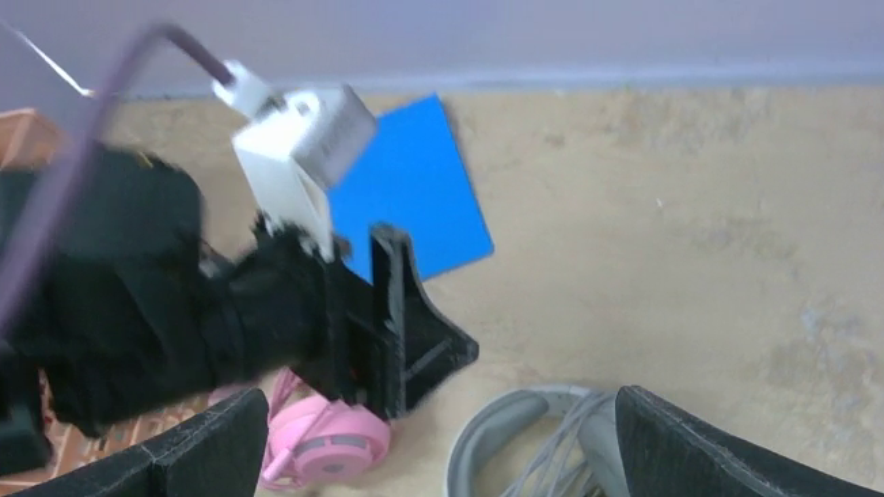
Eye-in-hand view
Say how far the tool tip is from the pink headset. In cm, please. Answer: Roughly 34.1 cm.
